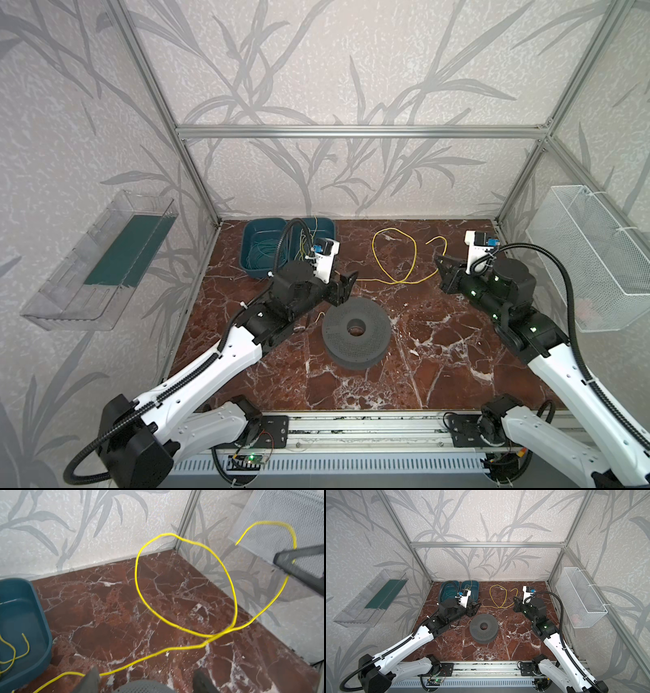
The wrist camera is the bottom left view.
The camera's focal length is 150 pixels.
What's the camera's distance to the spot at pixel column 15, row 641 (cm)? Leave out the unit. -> 31.4
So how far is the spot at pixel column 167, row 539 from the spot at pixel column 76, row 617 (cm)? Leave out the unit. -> 59.4
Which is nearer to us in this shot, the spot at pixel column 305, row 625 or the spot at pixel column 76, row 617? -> spot at pixel column 76, row 617
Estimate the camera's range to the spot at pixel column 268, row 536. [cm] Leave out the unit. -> 60.0
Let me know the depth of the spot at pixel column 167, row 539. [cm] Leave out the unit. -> 82.8
